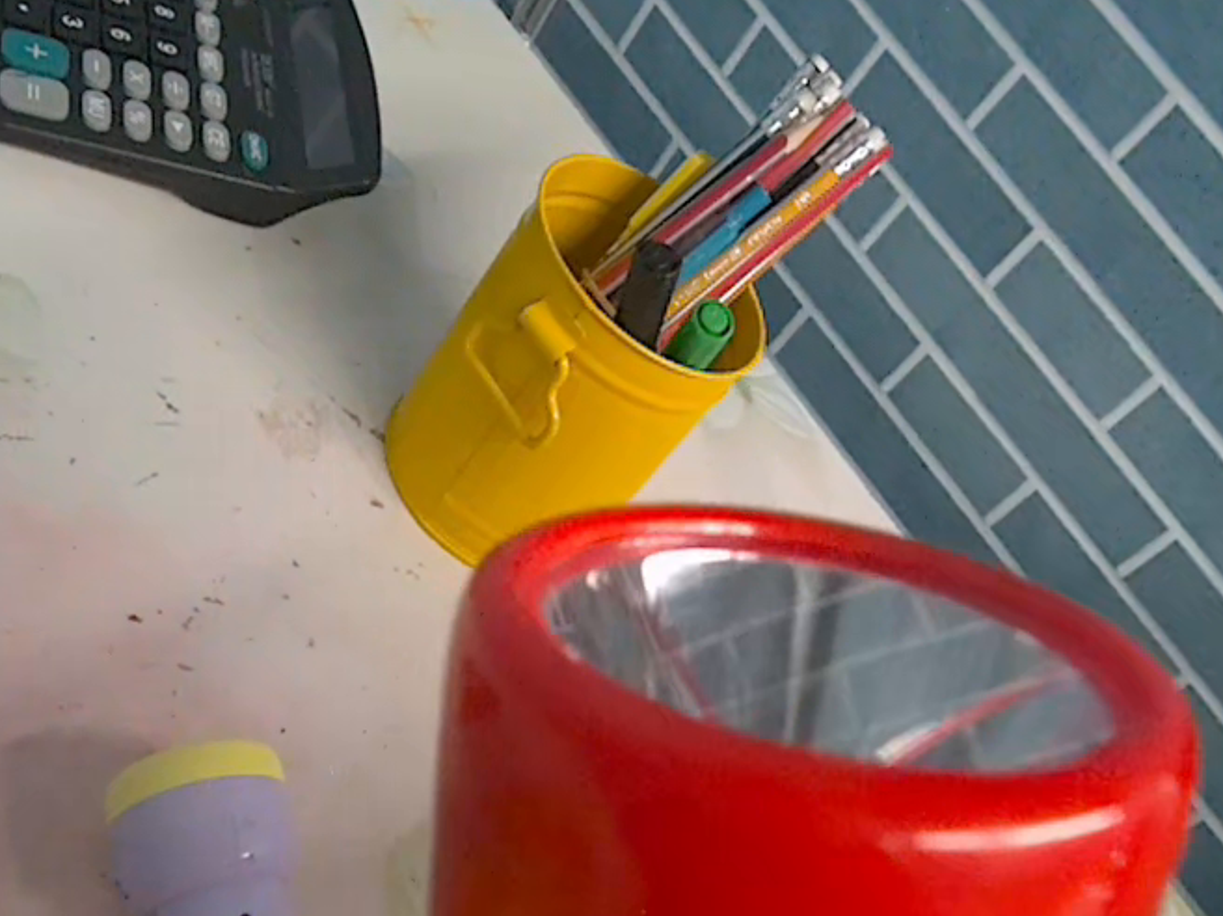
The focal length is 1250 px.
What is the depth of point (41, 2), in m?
0.464
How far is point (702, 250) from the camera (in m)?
0.412
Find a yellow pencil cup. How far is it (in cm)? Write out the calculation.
Location: (548, 410)
Opposite edges: (471, 294), (659, 467)
Apparent size = sqrt((659 - 471)^2 + (467 - 294)^2) = 255 px
Real size: about 8.3 cm
Distance = focal length * real size / apparent size = 1250 * 8.3 / 255 = 40.7 cm
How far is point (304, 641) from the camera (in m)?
0.406
